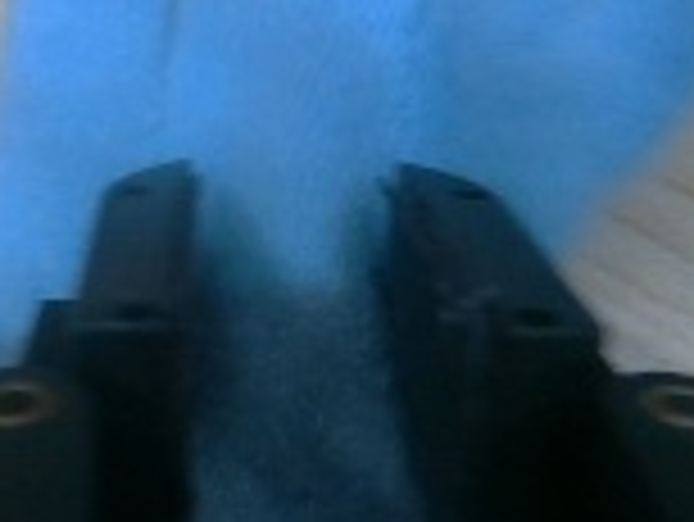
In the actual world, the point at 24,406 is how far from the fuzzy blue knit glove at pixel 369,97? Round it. 0.05 meters
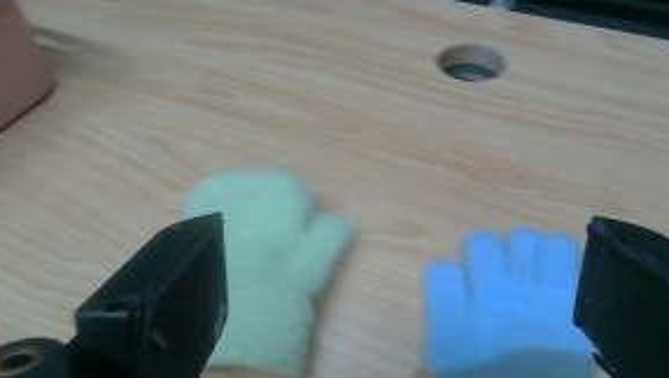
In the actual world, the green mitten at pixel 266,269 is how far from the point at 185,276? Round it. 0.16 meters
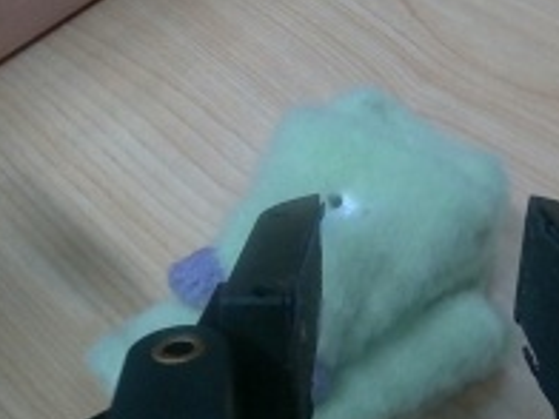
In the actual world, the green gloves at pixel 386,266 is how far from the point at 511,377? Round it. 0.06 meters
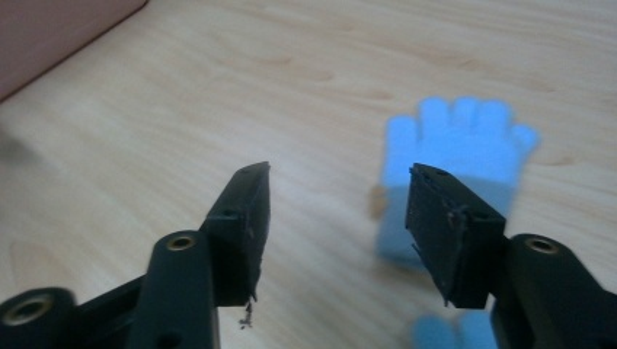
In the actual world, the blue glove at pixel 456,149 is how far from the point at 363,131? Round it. 0.06 meters
